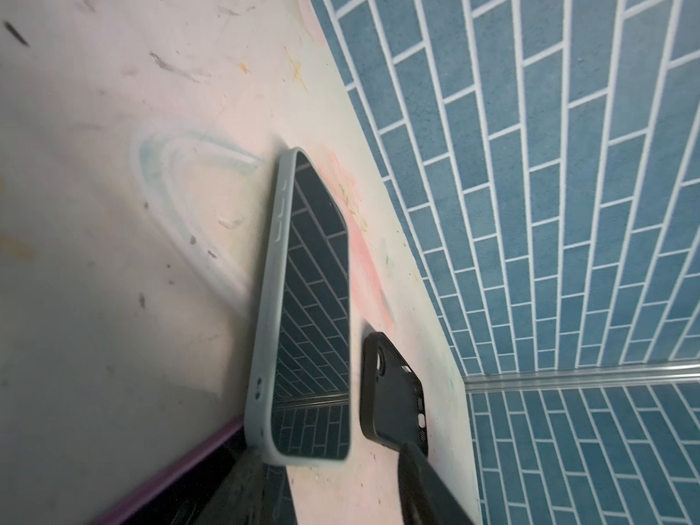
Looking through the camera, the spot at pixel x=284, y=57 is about 21.4 centimetres away.
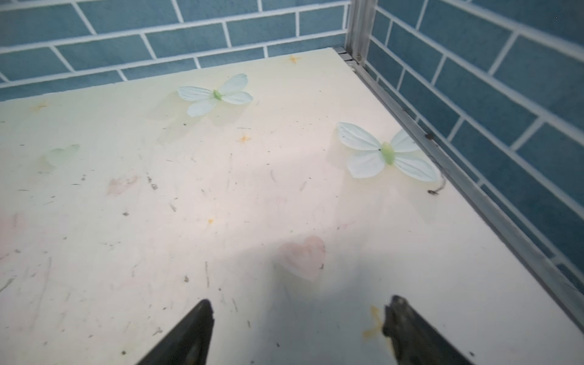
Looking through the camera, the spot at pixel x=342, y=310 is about 14.2 centimetres away.
